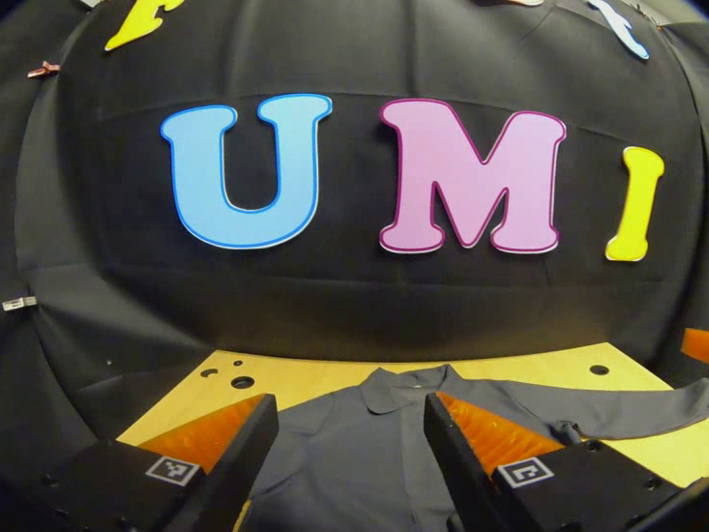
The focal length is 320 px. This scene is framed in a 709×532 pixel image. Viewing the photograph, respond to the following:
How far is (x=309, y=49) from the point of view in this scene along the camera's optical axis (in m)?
0.434

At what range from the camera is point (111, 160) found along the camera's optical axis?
51.0cm

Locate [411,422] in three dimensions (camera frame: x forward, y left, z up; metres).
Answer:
(0.475, -0.100, -0.312)

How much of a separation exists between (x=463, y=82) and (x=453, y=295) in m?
0.464

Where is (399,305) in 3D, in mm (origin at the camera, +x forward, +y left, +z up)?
(614, -92, -90)

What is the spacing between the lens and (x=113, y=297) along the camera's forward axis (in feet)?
2.009

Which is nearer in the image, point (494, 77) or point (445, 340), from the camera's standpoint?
point (494, 77)

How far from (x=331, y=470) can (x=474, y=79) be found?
754 mm

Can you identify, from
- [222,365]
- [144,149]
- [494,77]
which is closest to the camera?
[494,77]

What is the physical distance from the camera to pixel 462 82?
0.433 metres

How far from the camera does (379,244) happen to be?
55.9 cm

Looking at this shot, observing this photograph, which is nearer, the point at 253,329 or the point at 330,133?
the point at 330,133

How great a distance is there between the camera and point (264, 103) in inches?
18.57

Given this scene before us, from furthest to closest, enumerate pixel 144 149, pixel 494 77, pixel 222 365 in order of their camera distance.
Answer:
pixel 222 365 → pixel 144 149 → pixel 494 77

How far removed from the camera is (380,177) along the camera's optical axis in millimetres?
511

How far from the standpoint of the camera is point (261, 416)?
127 millimetres

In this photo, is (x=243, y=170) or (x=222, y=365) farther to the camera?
(x=222, y=365)

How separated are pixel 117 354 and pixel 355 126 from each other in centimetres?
82.7

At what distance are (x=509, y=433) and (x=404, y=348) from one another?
0.580 m

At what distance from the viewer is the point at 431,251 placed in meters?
0.556

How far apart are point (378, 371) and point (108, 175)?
2.619 ft

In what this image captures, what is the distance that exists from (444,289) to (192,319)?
579mm

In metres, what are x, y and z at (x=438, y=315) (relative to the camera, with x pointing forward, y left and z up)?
(0.620, -0.175, -0.118)
